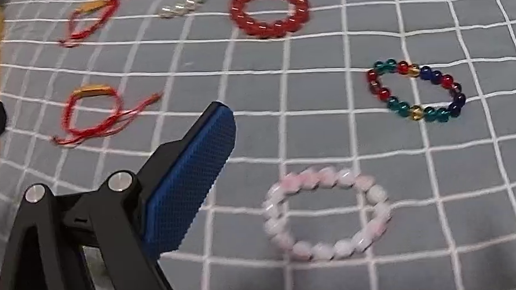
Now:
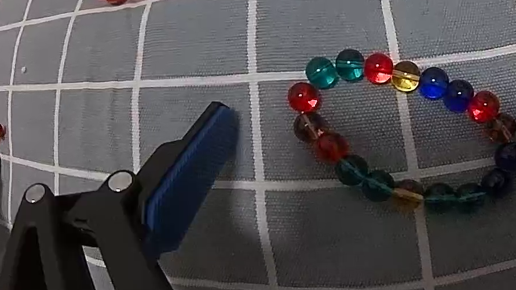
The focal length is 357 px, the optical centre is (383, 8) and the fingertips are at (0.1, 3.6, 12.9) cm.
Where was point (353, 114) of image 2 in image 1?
[393, 83]
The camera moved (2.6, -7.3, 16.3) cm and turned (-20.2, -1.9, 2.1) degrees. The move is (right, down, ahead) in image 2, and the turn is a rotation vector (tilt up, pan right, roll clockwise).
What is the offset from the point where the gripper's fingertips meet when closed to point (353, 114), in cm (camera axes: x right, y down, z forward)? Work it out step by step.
Same point in image 1: (393, 83)
Lens distortion: small
Corrected for the turn = (393, 83) rotated by (20.2, 1.9, -2.1) degrees = (405, -45)
Parallax in y = -45 - 114 = -159 px
Pixels from centre = -45 - 8 = -53 px
Depth = (focal length * move down - pixels from centre * move ahead) / parallax = (357 * (-7.3) - (-53) * 16.3) / (-159) = (-2606.1 - (-863.9)) / (-159) = -1742.2 / (-159) = 11.0 cm
Right of the camera ~ -1.0 cm
Down from the camera ~ 3.4 cm
Offset = (right, down, depth) - fingertips = (-1.0, 3.4, 11.0) - (0.1, 3.6, 12.9) = (-1.1, -0.2, -1.9) cm
Between the fingers? yes
